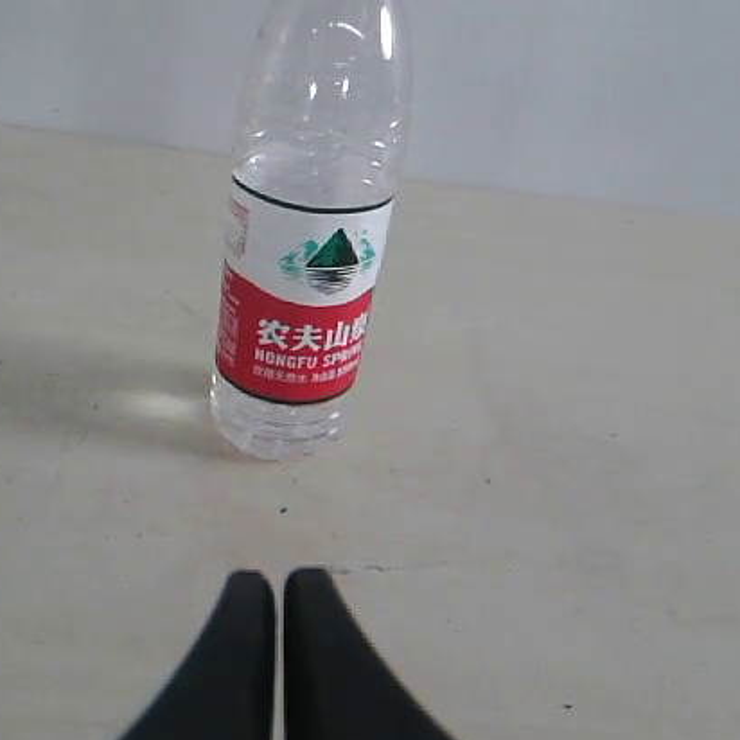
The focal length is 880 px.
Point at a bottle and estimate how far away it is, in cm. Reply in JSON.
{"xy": [318, 153], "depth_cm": 32.4}
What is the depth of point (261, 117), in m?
0.330
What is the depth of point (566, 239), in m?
0.623
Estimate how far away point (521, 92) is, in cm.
62.0
